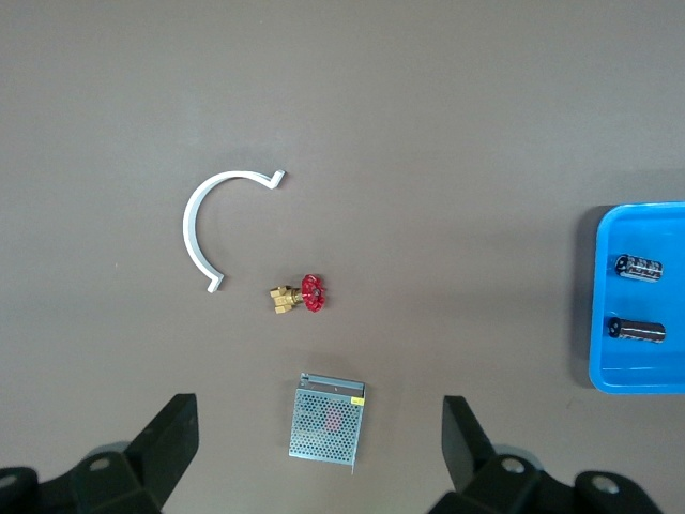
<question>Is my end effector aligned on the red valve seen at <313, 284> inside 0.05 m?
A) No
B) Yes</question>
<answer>B</answer>
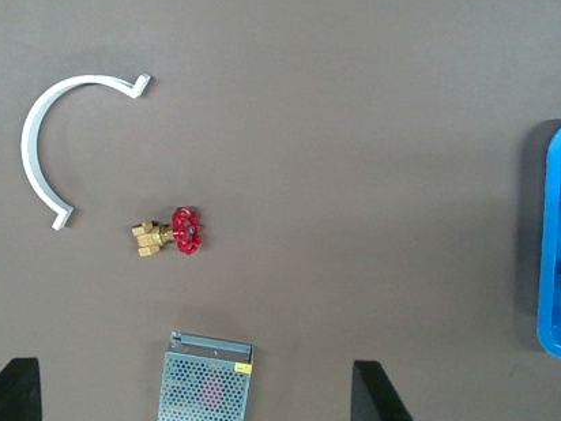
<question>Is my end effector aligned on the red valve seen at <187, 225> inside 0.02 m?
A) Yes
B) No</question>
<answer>B</answer>
